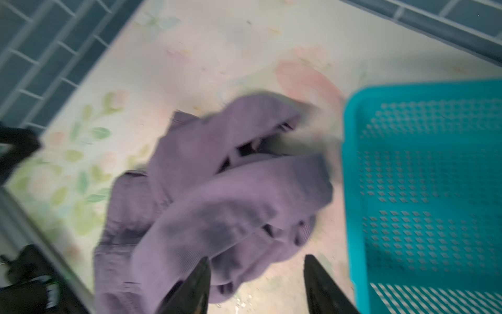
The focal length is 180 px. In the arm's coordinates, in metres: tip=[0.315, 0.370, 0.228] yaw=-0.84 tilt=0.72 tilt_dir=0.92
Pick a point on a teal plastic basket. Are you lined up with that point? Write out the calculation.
Teal plastic basket: at (422, 148)
Where the gripper would land if it went straight down: (270, 231)
Gap right in the image ≈ 0.249 m
Gap up in the image ≈ 0.116 m
Image right, in the arm's axes = (cos(yaw), sin(yaw)) = (cos(-0.84), sin(-0.84)) = (0.667, -0.745)
Image up, in the arm's axes = (-sin(yaw), cos(yaw)) = (0.745, 0.667)
Move = gap right × image right + gap up × image up = 0.249 × (0.667, -0.745) + 0.116 × (0.745, 0.667) = (0.253, -0.108) m
New position = tip + move = (0.315, 0.370) + (0.253, -0.108) = (0.568, 0.262) m
Length of the move = √(0.253² + (-0.108)²) = 0.275 m
Lined up (within 0.02 m)? 0.275 ≥ 0.02, so no
